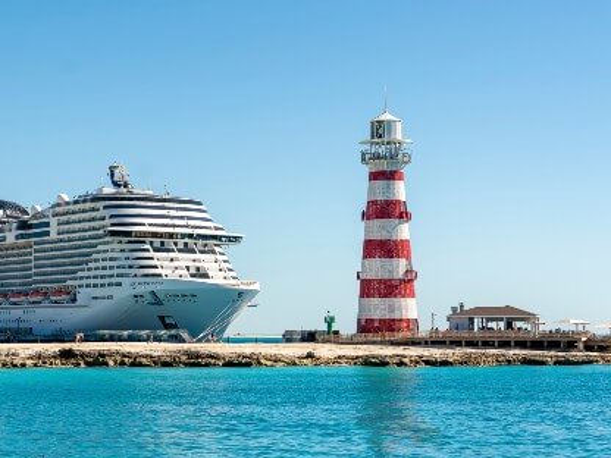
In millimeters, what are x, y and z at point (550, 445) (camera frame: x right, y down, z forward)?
(8454, 7520, 43619)

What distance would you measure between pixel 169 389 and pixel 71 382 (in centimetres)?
826

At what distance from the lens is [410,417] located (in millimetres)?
52888

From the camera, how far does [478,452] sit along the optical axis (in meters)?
41.1

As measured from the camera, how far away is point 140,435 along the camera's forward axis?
4454 centimetres

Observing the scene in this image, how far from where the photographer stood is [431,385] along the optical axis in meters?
74.5

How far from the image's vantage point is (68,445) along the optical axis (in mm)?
41248

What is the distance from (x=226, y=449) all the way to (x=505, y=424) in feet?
47.4

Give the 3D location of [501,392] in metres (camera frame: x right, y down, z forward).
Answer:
(10.97, 9.20, 70.30)

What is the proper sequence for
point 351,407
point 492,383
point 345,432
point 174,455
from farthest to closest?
point 492,383
point 351,407
point 345,432
point 174,455

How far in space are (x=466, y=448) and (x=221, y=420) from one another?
1213 centimetres

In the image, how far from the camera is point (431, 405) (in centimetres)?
5945

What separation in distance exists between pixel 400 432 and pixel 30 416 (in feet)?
52.2

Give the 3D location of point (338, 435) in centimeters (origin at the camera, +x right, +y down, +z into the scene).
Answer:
(120, 764, 4585)

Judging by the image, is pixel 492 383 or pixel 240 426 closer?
pixel 240 426

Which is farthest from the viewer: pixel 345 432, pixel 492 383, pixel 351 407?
pixel 492 383

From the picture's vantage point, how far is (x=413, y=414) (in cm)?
5438

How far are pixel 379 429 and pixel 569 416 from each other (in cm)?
1177

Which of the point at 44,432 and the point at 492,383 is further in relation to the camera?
the point at 492,383

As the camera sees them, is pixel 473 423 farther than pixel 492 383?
No

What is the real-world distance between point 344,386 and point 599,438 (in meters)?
27.1

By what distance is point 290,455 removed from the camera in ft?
130

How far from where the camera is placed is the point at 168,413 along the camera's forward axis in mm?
53154
